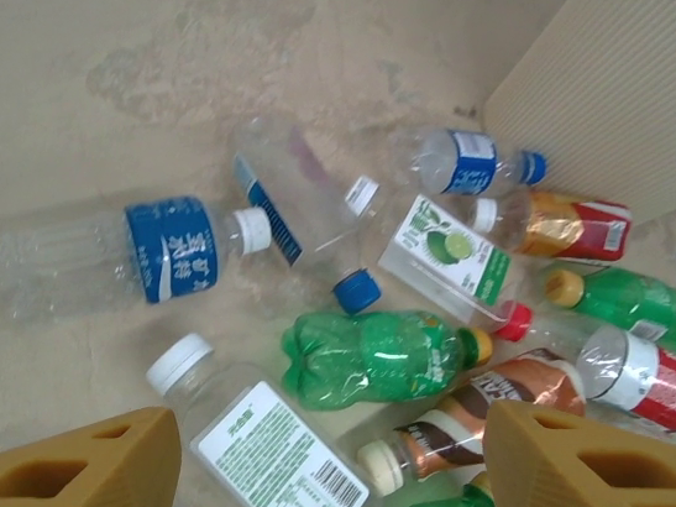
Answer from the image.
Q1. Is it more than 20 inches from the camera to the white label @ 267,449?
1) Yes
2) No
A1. 2

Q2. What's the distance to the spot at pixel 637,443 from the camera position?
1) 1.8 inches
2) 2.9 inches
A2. 2

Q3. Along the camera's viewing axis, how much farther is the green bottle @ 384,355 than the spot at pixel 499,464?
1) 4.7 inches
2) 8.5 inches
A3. 2

